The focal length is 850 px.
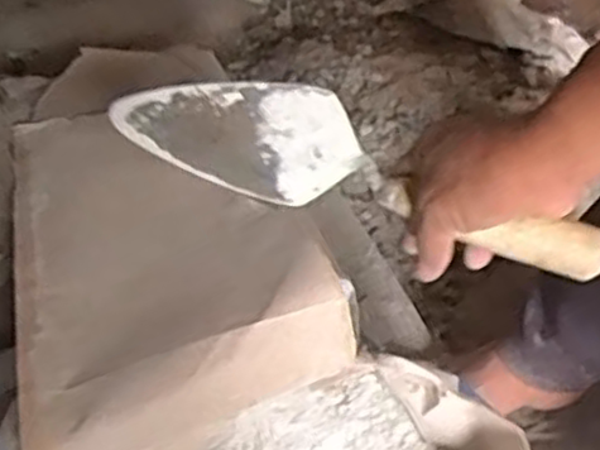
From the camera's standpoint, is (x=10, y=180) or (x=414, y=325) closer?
(x=10, y=180)

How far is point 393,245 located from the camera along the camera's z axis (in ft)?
3.208

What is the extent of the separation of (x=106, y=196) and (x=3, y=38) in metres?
0.655

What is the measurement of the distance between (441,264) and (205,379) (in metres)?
0.162

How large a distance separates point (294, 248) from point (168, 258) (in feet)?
0.328

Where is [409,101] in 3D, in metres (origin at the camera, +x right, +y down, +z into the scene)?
(0.134, -0.150, 1.039)

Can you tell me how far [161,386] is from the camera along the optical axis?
20.13 inches

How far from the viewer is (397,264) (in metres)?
0.967

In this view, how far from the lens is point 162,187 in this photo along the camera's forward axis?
2.168ft

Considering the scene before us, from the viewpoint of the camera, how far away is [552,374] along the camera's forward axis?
0.762 meters

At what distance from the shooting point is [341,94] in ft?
3.520

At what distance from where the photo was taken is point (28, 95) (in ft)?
2.672

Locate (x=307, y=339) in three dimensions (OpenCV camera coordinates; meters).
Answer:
(0.005, 0.074, 0.548)

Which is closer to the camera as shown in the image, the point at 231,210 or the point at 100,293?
the point at 100,293

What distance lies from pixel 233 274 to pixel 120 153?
0.181 meters

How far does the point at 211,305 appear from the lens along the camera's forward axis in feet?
1.832

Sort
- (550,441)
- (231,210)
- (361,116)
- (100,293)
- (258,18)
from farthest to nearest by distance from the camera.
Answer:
1. (258,18)
2. (361,116)
3. (550,441)
4. (231,210)
5. (100,293)

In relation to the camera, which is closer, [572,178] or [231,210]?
[572,178]

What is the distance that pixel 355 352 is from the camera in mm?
574

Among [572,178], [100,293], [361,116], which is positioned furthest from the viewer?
[361,116]

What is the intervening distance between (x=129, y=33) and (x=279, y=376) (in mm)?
833

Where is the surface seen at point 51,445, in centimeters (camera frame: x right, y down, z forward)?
(-14.5, 12.8, 49.0)

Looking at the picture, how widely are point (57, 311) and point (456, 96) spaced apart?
2.052 feet
